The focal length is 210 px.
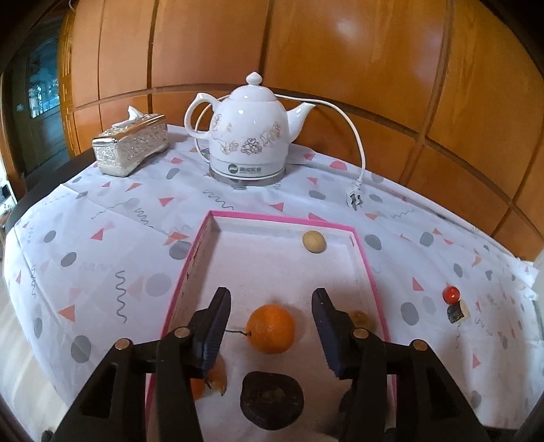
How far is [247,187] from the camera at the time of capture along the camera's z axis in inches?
13.78

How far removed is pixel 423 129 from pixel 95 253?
64.2 cm

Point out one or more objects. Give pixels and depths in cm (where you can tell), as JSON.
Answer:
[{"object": "glossy red ball", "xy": [451, 294]}, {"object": "embossed silver tissue box", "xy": [131, 145], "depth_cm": 34.0}, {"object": "pink-rimmed tray", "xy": [357, 246], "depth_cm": 23.6}, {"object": "orange", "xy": [270, 328], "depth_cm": 13.8}, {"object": "glazed white kettle", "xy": [250, 136], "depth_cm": 29.8}]

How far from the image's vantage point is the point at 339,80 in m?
0.329

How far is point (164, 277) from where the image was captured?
0.206m

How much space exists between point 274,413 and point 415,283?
252 mm

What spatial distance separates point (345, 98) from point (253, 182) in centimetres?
27.3

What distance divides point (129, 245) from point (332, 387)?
0.930 ft

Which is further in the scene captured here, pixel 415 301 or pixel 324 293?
pixel 415 301

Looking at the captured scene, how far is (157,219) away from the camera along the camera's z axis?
272 millimetres

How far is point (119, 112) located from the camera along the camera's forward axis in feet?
1.753

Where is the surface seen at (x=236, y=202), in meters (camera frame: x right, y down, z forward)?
(-0.050, -0.052, 0.309)

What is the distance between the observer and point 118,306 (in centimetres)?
16.9

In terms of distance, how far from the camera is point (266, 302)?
0.199 meters

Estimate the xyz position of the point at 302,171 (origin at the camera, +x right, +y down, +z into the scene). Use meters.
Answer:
(0.067, -0.137, 0.419)

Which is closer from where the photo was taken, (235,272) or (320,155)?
(235,272)

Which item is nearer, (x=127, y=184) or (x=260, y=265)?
(x=260, y=265)

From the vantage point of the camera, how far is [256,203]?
12.32 inches
